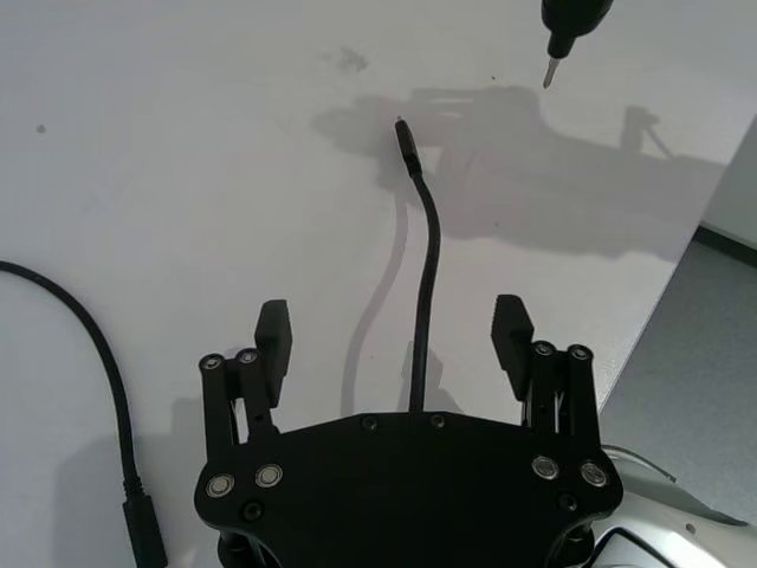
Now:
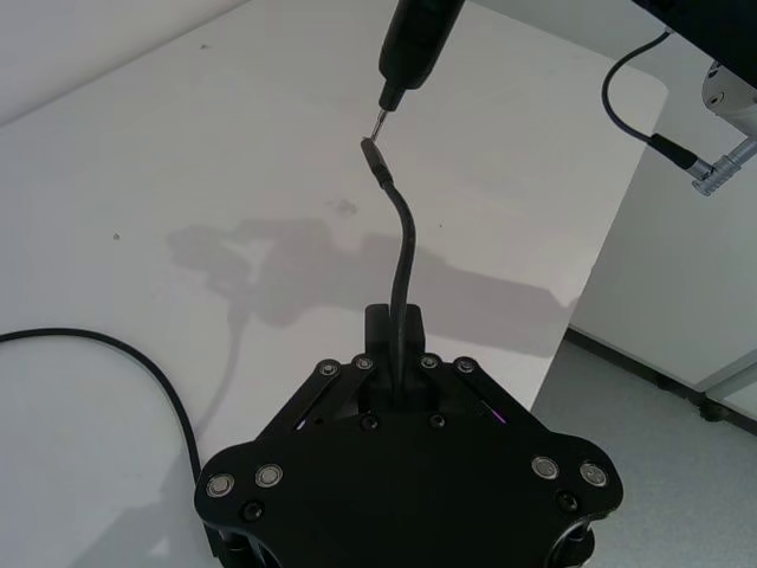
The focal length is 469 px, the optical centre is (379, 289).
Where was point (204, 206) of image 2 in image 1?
[153, 77]
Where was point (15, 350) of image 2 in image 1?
out of view
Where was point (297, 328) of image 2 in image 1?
[272, 244]
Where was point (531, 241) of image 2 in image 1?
[639, 92]
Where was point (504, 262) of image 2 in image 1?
[592, 127]
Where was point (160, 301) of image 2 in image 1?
[91, 213]
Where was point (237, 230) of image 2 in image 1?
[196, 107]
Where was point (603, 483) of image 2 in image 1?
on the gripper
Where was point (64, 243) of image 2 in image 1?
out of view
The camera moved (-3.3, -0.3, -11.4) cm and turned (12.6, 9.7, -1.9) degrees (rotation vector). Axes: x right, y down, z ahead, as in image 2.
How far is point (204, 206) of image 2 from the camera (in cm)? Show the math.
Same point in image 1: (153, 77)
Lens distortion: small
With the camera's turn undone = (153, 77) rotated by (-12.6, -9.7, 1.9) degrees = (74, 169)
Parallax in x = 74 - 204 = -130 px
Pixels from centre = 74 - 379 = -305 px
Depth = (focal length × move right - pixels from centre × move ahead) / parallax = (469 × (-3.3) - (-305) × (-11.4)) / (-130) = (-1547.7 - 3477) / (-130) = -5024.7 / (-130) = 38.7 cm
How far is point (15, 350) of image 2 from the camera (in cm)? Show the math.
Same point in image 1: out of view, so can't triangulate
Estimated depth ≈ 29.8 cm
